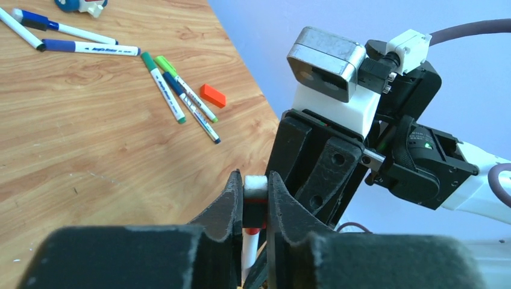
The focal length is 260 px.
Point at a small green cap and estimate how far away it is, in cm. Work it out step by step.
Position in the image: (160, 59)
Opposite edges: (157, 56), (175, 75)
Span in the image = √((175 - 157)² + (75 - 56)²) = 26 px
Actual span ≈ 4.0 cm
Depth = focal length · actual span / span in the image = 260 · 4.0 / 26 = 40.0 cm
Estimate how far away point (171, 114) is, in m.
0.40
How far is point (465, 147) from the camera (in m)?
0.27
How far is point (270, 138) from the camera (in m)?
0.60
